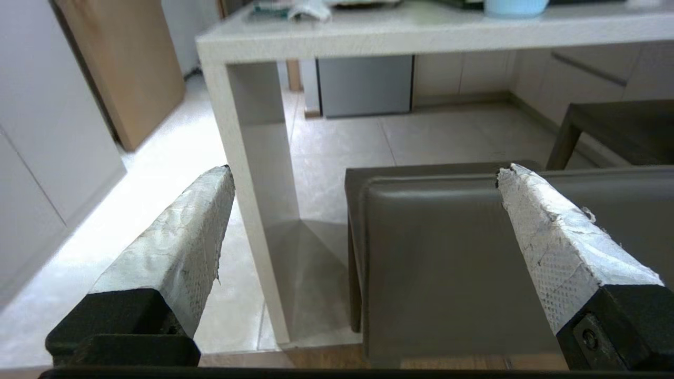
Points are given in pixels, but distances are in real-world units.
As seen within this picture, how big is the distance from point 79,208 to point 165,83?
4.616 ft

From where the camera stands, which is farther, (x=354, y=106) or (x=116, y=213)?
(x=354, y=106)

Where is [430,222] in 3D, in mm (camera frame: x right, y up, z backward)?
(79, -24, -289)

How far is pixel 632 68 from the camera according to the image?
4.702 feet

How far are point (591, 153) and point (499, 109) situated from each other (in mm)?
743

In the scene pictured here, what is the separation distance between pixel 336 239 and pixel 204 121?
5.359 feet

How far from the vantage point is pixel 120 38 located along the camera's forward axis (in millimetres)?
2070

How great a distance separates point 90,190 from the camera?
5.359 feet

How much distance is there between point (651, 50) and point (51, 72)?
2473mm

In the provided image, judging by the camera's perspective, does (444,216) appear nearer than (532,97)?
Yes

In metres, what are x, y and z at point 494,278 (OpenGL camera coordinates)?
(0.152, -0.082, -0.330)

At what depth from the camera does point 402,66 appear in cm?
218.6

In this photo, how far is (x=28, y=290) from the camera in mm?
1244

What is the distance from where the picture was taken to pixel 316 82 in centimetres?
229.0

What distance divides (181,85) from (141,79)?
605 millimetres

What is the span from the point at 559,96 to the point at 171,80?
2.721m

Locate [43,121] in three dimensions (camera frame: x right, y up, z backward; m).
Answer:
(-1.212, 0.301, -1.405)

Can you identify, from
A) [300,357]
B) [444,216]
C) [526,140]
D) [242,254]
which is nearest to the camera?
[444,216]

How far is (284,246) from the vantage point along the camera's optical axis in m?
1.008

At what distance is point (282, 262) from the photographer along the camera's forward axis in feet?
3.182

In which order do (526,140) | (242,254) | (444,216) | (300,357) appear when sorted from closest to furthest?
(444,216) < (300,357) < (242,254) < (526,140)

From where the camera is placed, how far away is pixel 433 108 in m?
2.417

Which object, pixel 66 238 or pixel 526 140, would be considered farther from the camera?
pixel 526 140
